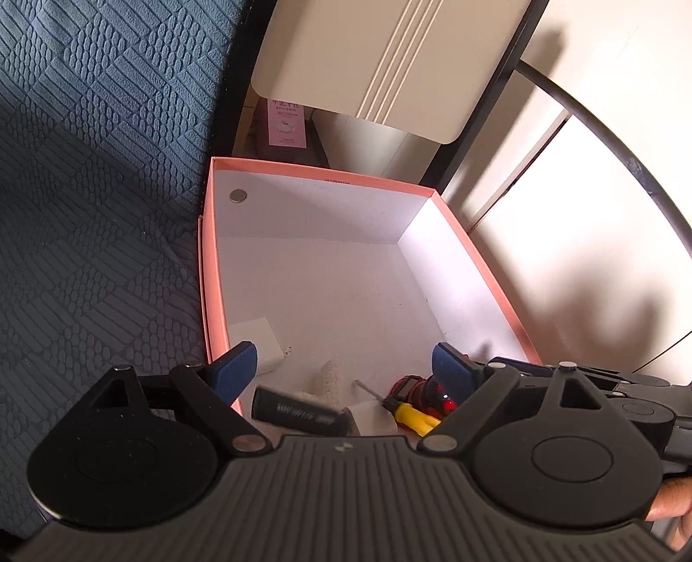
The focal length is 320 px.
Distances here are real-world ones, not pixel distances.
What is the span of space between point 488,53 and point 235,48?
12.11 inches

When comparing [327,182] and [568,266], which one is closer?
[327,182]

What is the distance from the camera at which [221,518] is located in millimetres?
38

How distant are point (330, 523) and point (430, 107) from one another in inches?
16.66

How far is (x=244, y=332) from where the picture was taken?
0.288 m

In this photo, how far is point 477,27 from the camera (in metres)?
0.285

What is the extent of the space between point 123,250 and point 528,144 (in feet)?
1.947

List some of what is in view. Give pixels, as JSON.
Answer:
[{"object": "black cylinder", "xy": [299, 410]}, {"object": "pink box", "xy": [206, 259]}]

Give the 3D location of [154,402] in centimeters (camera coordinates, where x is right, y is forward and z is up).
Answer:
(-6.0, 8.3, -4.1)

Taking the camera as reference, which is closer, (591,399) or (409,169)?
(591,399)

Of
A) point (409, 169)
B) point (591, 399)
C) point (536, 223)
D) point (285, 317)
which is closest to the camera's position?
point (591, 399)

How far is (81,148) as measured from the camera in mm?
254

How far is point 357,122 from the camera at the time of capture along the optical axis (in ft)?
3.276

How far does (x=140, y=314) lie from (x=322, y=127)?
120.9 centimetres

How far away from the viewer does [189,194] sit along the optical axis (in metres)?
0.341

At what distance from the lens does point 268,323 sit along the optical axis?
305 mm

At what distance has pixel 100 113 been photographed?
23.6 centimetres

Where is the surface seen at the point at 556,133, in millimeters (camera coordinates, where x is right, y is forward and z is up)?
(330, 393, 216)
